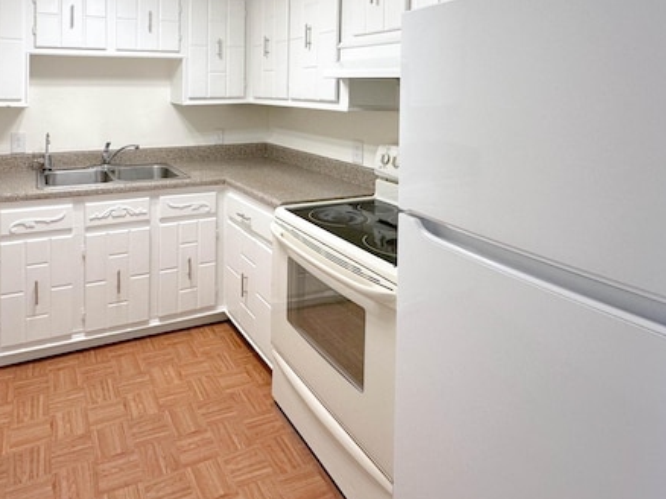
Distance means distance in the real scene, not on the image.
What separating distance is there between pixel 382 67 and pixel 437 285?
117cm

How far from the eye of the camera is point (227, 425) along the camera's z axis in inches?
97.8

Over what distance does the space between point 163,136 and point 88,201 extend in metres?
1.04

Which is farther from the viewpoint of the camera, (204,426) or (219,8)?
(219,8)

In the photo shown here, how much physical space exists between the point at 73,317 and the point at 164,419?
3.00ft

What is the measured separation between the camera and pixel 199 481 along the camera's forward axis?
213cm

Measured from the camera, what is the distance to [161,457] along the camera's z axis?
2.26m

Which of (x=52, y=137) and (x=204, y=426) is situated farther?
(x=52, y=137)

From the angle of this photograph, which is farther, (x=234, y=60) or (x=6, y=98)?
(x=234, y=60)

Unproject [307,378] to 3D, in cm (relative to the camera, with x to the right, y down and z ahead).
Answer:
(-10, 49, 222)

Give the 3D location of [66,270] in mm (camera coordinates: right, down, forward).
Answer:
(-1411, 106, 2955)

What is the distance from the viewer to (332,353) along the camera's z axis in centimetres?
205

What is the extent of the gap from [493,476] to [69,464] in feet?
5.70

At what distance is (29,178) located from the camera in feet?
10.3

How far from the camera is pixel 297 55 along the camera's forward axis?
2.99m

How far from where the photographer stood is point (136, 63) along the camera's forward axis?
3.64 metres

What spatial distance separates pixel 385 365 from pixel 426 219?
56 centimetres

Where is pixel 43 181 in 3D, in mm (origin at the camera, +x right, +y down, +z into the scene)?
(-1665, -390, 3169)

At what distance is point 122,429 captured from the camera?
2.42m

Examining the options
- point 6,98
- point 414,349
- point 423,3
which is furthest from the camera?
point 6,98

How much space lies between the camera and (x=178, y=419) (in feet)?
8.25

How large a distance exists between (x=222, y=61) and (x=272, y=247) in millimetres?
1578

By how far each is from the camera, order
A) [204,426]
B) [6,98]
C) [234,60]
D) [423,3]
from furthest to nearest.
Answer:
[234,60]
[6,98]
[204,426]
[423,3]
